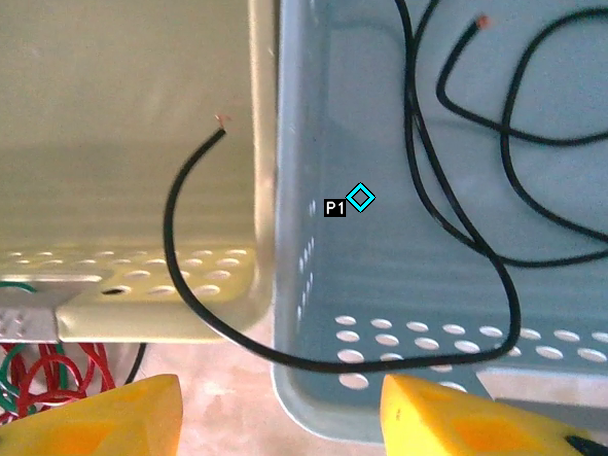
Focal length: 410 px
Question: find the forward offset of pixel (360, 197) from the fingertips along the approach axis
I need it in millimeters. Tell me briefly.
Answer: 102mm ahead.

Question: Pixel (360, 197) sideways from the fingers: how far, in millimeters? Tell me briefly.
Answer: 36mm to the right, approximately.

